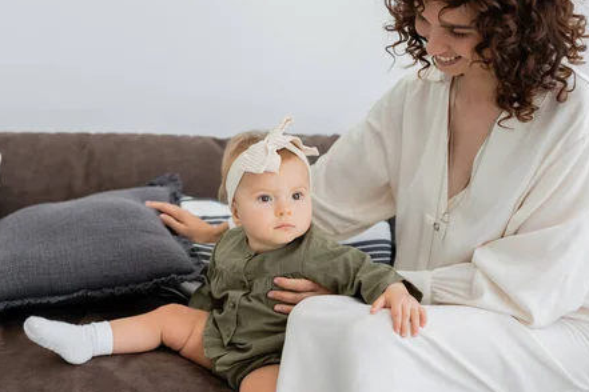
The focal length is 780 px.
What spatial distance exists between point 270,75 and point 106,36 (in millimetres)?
572

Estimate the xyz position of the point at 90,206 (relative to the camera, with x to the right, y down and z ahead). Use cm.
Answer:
(-53, 3, 201)

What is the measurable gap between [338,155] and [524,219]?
1.69 ft

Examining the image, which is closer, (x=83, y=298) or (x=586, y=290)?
(x=586, y=290)

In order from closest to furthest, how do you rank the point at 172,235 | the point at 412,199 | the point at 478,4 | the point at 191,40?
the point at 478,4
the point at 412,199
the point at 172,235
the point at 191,40

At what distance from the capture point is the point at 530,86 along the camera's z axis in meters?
1.52

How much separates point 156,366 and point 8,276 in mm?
435

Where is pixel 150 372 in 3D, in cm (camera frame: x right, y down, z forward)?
(-30, 37, 164)

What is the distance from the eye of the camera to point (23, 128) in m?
2.66

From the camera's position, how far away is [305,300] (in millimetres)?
1537

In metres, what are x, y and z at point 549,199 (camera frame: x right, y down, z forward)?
(0.49, 0.01, 1.53)

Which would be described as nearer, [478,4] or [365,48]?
[478,4]

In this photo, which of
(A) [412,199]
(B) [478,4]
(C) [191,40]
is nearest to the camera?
(B) [478,4]

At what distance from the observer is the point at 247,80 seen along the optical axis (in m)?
2.70

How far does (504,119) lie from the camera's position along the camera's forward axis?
61.1 inches

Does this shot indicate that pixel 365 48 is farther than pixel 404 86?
Yes

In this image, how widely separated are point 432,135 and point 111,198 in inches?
34.5

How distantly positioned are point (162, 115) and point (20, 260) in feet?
3.24

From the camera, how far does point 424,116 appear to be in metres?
1.78

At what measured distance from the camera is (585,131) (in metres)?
1.51

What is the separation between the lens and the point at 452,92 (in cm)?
173

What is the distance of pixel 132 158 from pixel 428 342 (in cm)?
127

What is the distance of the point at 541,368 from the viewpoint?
1.47 meters
